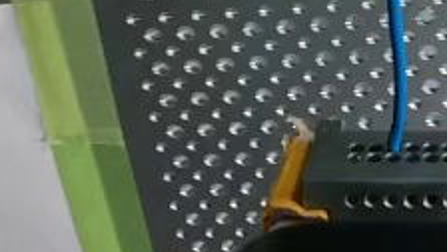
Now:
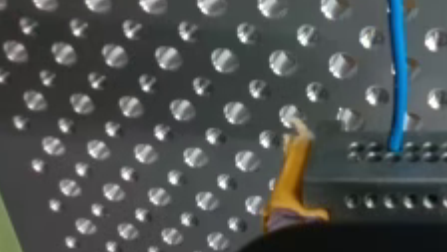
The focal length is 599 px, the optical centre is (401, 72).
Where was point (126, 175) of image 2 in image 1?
out of view
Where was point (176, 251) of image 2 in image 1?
out of view
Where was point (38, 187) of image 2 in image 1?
out of view
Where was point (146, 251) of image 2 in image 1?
out of view
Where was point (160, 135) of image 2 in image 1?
out of view
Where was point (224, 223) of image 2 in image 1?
out of view
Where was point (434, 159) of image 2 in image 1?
on the gripper
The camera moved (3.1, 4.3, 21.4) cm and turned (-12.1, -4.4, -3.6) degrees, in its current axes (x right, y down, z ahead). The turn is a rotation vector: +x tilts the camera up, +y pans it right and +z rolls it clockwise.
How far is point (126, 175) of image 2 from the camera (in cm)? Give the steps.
In image 1: out of view, so can't triangulate
Estimated depth ≈ 23.2 cm
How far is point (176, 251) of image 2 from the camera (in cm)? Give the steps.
In image 1: out of view, so can't triangulate
Estimated depth ≈ 24.5 cm
